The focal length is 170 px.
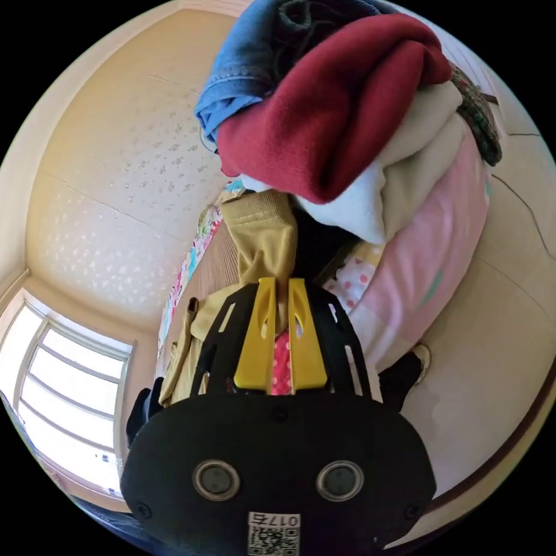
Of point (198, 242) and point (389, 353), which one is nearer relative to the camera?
point (389, 353)

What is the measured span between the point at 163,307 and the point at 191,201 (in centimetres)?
132.7

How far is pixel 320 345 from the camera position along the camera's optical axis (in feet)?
0.236

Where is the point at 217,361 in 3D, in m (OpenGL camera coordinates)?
(-0.026, -0.035, -0.065)

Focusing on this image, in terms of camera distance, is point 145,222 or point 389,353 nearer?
point 389,353

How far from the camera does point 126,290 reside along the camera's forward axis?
1569mm

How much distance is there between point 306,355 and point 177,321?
3.480 ft

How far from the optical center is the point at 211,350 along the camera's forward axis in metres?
0.070

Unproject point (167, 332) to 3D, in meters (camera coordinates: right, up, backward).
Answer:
(-0.930, -0.448, -1.204)

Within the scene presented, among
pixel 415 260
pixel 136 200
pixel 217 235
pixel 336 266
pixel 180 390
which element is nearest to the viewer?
pixel 415 260

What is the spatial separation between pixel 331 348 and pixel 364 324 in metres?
0.102

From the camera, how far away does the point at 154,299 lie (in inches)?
69.48

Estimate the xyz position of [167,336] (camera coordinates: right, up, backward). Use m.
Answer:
(-0.815, -0.421, -1.057)

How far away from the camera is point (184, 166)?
4.184 feet

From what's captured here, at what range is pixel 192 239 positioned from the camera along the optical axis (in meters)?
1.650

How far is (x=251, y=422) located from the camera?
0.040 m

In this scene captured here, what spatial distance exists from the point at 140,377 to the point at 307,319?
2287 millimetres

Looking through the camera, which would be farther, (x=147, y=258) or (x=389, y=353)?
(x=147, y=258)

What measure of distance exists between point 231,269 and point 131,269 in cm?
183.7

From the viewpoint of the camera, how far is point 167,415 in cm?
4.0

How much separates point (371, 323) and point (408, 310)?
0.135 feet

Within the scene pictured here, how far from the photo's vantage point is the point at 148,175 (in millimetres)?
1174

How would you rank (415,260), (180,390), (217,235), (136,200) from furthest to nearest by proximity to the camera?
(136,200), (217,235), (180,390), (415,260)
